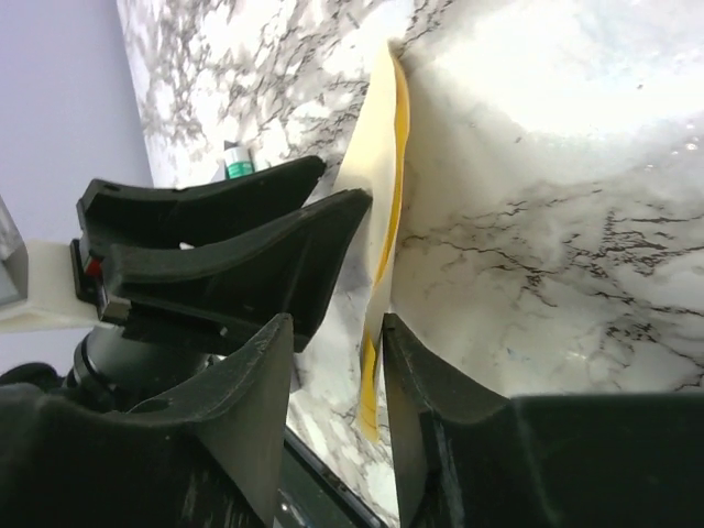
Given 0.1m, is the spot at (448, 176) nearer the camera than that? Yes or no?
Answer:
no
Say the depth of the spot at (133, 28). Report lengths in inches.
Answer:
The depth of the spot at (133, 28) is 24.6in.
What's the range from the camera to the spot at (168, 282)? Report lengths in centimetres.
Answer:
The spot at (168, 282) is at a depth of 16.7cm.
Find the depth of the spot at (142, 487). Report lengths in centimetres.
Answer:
The camera sees the spot at (142, 487) at a depth of 5.1cm.
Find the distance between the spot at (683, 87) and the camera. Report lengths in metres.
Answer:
In camera coordinates, the spot at (683, 87) has a depth of 0.106m.
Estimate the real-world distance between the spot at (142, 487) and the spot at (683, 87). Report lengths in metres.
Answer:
The distance separating the spot at (142, 487) and the spot at (683, 87) is roughly 0.140m.
